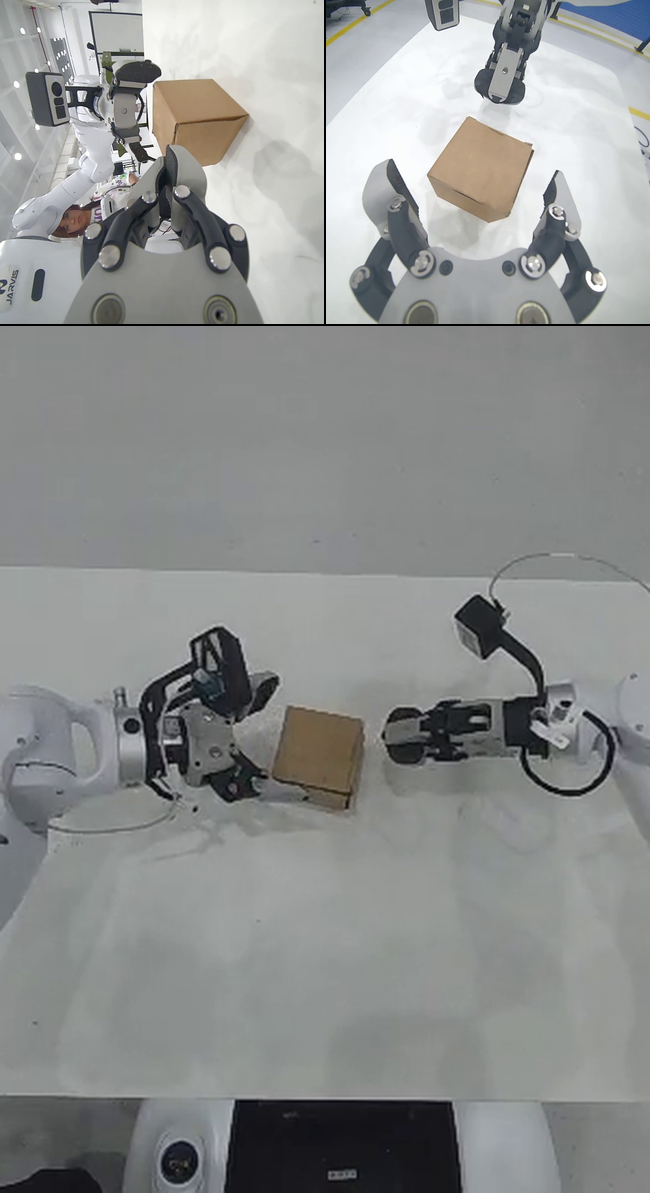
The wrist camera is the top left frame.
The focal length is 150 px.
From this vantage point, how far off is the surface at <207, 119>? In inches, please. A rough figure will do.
5 in
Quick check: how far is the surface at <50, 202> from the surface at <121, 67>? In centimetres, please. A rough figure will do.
57 cm
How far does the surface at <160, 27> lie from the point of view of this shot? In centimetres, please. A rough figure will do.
31 cm
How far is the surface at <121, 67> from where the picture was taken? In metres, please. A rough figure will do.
0.16 m
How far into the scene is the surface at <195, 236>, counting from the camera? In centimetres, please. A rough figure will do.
7 cm
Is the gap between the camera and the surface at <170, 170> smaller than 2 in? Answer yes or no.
no
